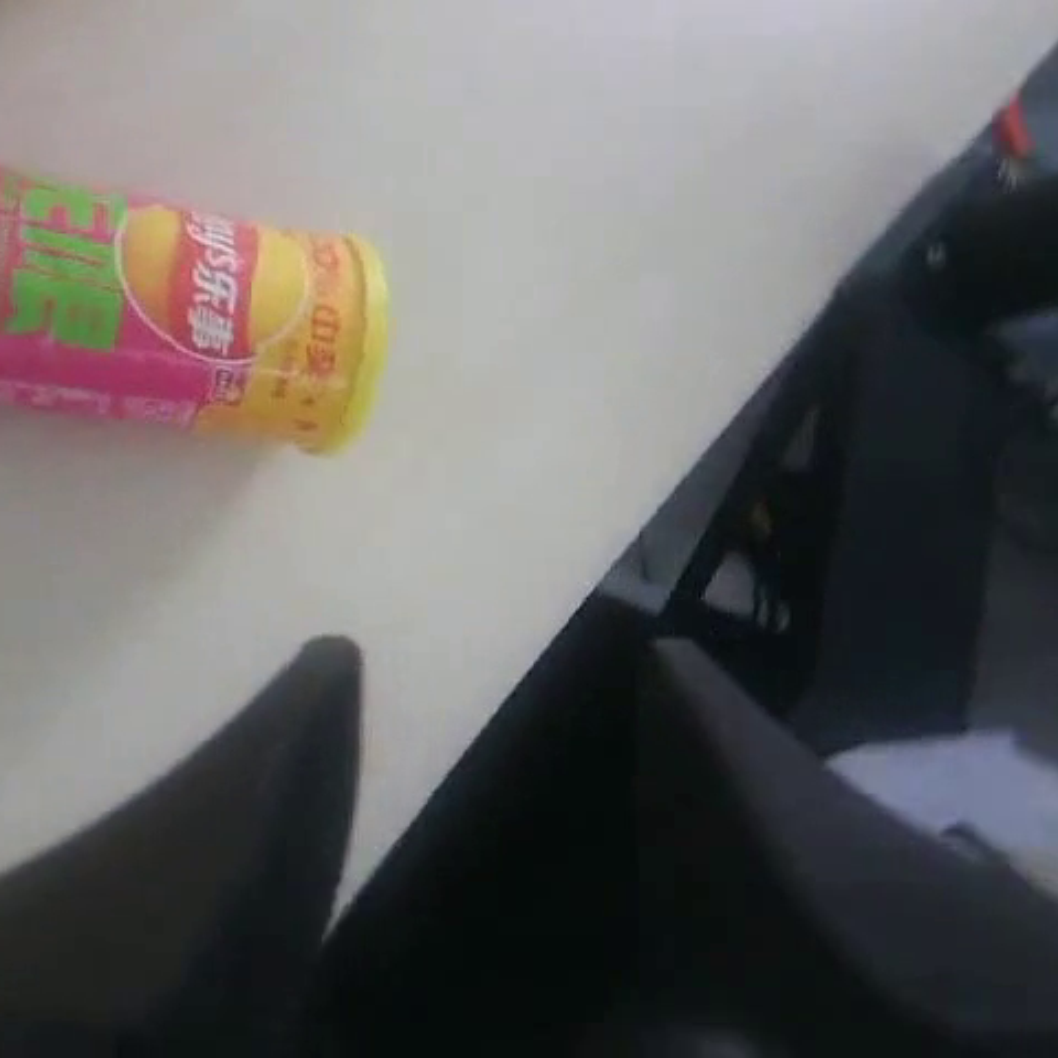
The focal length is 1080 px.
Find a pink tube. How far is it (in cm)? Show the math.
Location: (93, 311)
Opposite edges: (81, 411), (114, 196)
Size in the image = √((114 - 81)² + (411 - 196)²) = 218 px
Real size ≈ 5.9 cm
Depth = focal length · real size / size in the image = 1080 · 5.9 / 218 = 29.2 cm
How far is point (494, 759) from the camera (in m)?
0.388
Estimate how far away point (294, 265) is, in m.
0.315
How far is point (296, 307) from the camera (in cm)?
31.1
